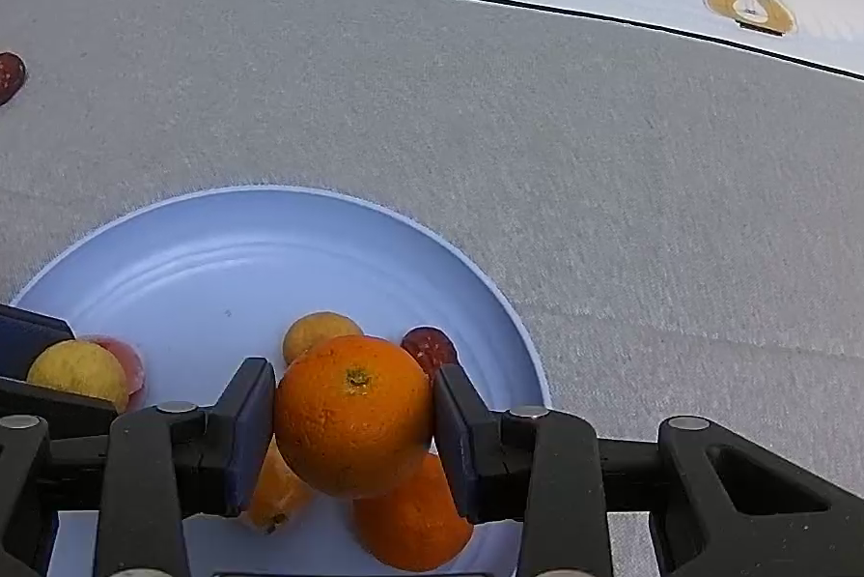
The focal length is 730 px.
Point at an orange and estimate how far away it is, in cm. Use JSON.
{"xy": [352, 405], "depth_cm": 13.3}
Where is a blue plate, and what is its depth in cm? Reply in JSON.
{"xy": [203, 283], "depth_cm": 28.1}
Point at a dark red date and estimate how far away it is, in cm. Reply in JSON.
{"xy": [4, 73], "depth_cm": 36.0}
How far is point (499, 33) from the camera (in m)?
0.39
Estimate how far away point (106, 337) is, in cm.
26.4
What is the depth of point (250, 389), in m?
0.12
